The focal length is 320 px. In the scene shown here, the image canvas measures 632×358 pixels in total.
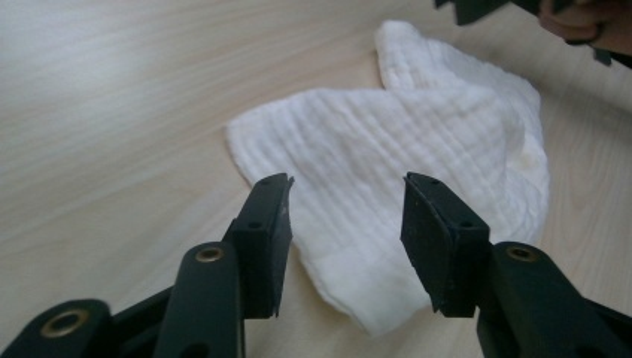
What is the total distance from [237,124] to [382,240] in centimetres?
10.2

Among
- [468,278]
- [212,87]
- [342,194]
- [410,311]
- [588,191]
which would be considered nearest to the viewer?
[468,278]

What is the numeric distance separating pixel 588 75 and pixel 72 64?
48.7 centimetres

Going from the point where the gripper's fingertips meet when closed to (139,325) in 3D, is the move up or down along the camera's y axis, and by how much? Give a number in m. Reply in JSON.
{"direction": "down", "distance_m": 0.020}

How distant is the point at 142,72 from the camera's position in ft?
0.62

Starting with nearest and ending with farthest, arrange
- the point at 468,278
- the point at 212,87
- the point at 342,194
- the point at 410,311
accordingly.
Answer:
the point at 468,278 → the point at 410,311 → the point at 342,194 → the point at 212,87

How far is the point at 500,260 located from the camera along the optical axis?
0.07 m

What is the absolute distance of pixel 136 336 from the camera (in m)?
0.06

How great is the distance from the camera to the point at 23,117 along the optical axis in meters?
0.15

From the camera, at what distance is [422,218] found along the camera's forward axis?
0.276 ft

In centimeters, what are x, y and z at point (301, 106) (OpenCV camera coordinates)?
(-0.8, -4.3, 19.0)

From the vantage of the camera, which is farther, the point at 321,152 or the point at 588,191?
the point at 588,191

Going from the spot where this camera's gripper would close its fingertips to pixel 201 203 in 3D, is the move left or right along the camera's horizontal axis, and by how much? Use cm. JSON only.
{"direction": "left", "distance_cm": 6.3}

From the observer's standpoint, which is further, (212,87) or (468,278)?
(212,87)

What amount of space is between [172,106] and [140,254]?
0.09 metres

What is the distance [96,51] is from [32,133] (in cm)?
6.8

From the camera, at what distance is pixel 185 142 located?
169 millimetres

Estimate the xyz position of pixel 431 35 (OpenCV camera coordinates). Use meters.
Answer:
(0.115, -0.143, 0.320)

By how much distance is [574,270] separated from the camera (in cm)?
18.5

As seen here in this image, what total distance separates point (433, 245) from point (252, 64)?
0.18m

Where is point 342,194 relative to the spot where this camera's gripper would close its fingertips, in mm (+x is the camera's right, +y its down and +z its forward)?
(4, 1, 58)

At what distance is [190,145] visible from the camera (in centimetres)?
16.9

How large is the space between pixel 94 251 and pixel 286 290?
7.9cm

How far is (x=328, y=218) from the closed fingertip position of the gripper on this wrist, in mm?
51

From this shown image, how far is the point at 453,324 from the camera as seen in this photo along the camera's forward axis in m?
0.15

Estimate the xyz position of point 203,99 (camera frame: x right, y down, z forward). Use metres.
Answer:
(-0.066, -0.047, 0.190)
